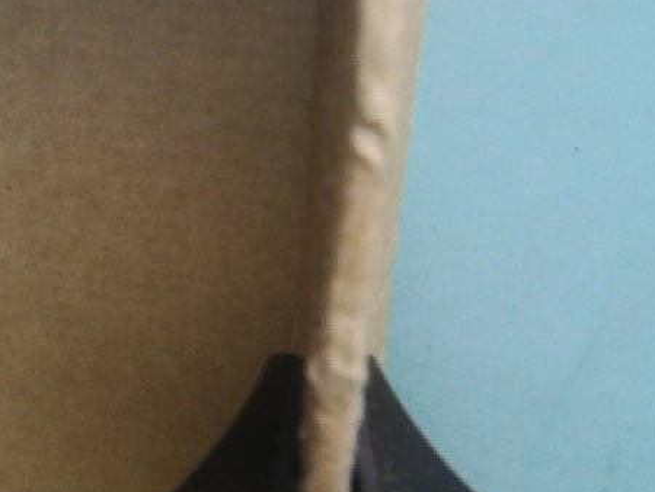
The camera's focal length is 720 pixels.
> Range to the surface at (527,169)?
34.4 cm
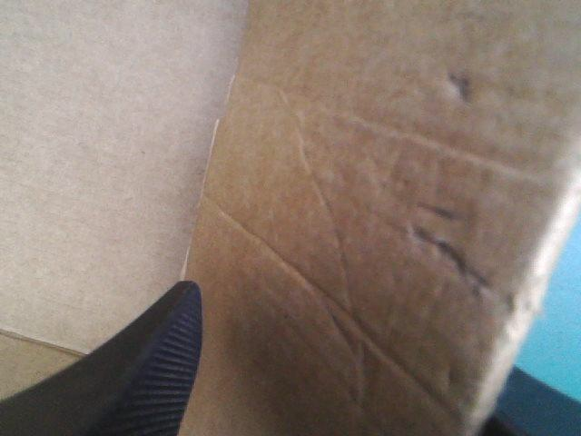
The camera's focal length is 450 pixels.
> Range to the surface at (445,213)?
7.2 cm
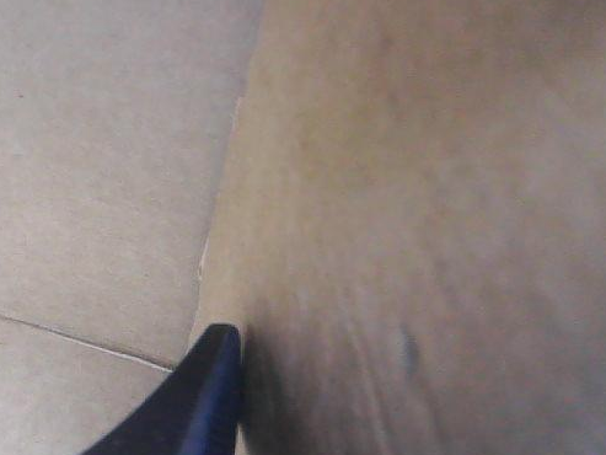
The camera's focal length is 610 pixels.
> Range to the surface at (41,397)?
19.5 cm
